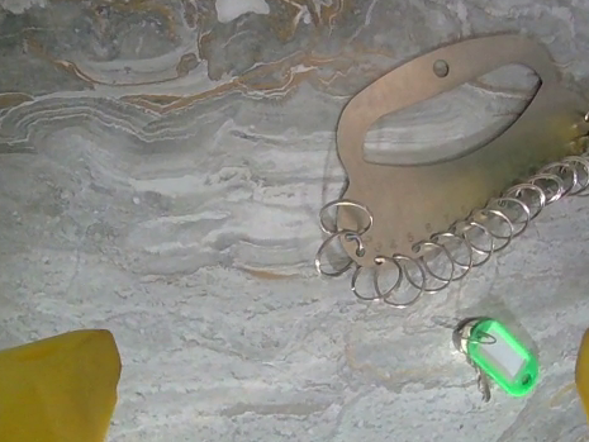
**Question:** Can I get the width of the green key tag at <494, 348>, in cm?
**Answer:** 2.3 centimetres

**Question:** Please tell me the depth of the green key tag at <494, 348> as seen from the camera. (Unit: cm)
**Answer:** 24.0 centimetres

